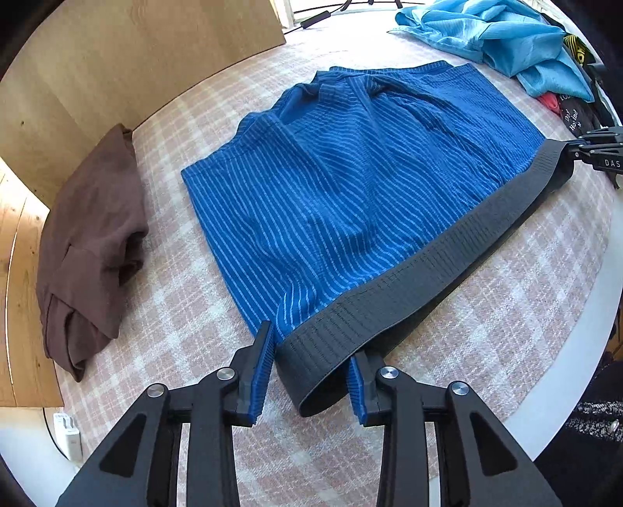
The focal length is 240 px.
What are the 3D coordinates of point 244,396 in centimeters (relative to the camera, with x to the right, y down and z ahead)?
(-2.2, 4.5, 7.0)

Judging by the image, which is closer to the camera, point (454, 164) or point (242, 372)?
point (242, 372)

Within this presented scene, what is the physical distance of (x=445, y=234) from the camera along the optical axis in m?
0.131

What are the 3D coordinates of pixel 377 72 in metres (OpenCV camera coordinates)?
(0.078, -0.219, 0.200)

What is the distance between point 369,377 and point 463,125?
0.237 m

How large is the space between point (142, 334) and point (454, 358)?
0.792ft

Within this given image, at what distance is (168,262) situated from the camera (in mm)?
180

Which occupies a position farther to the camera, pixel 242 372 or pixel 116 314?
pixel 116 314

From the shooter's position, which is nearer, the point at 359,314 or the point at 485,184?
the point at 359,314

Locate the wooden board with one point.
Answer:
[117, 70]

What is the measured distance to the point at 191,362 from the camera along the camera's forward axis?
15.1 centimetres

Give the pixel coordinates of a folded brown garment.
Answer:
[90,242]

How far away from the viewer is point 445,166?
6.25 inches

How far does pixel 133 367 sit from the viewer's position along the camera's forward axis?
156 mm

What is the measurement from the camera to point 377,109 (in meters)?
0.182

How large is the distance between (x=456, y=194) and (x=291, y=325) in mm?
150

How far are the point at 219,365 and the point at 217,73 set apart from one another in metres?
0.421

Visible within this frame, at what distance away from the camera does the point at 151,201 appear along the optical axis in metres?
0.207

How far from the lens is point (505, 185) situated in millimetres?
141
